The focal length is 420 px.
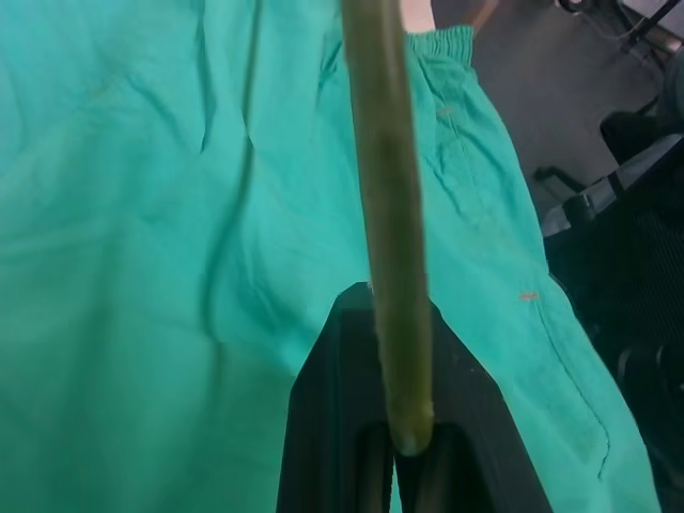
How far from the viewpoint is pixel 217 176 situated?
15.4 cm

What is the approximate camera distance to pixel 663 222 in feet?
1.88

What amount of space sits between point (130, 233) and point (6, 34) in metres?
0.08

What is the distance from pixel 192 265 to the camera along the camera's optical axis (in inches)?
5.53

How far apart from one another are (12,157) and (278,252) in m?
0.09

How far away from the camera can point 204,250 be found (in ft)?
0.47

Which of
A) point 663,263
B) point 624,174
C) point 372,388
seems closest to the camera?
point 372,388

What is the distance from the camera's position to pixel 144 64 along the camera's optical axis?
16.0 centimetres

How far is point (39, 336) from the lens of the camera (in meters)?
0.11

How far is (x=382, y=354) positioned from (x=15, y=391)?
102 mm

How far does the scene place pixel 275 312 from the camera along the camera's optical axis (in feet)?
0.47

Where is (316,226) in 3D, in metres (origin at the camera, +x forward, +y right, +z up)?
(0.173, -0.011, 0.014)

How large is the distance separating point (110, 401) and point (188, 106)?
4.26 inches

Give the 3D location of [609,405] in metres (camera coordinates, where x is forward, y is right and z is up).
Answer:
(0.164, 0.104, -0.057)

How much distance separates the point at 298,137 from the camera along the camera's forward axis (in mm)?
191

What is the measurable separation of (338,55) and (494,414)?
21.7 centimetres

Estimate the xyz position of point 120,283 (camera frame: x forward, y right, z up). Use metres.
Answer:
(0.128, -0.068, -0.007)

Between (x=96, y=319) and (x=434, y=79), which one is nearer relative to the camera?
(x=96, y=319)

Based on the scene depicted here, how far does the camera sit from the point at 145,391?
11.8cm

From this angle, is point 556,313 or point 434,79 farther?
point 434,79

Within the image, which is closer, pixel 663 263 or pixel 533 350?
pixel 533 350

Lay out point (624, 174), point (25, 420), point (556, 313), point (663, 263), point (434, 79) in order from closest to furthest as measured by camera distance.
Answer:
point (25, 420), point (556, 313), point (434, 79), point (663, 263), point (624, 174)

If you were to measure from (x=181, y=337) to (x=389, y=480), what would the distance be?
0.288 ft
